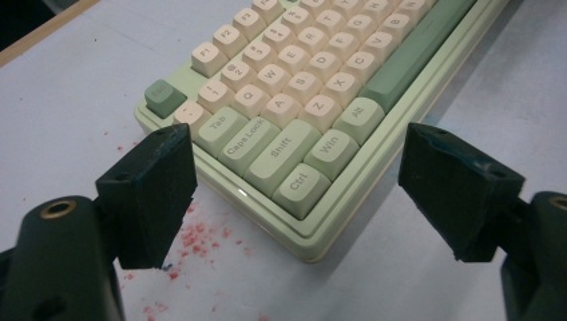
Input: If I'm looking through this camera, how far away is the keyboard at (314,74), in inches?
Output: About 6.4 in.
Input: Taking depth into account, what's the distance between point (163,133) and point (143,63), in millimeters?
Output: About 196 mm.
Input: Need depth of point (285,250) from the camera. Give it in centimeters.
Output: About 14.3 cm.
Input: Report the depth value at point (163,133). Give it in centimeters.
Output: About 9.8 cm.
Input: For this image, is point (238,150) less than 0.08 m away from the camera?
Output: Nope.
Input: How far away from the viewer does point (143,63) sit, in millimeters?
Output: About 257 mm.
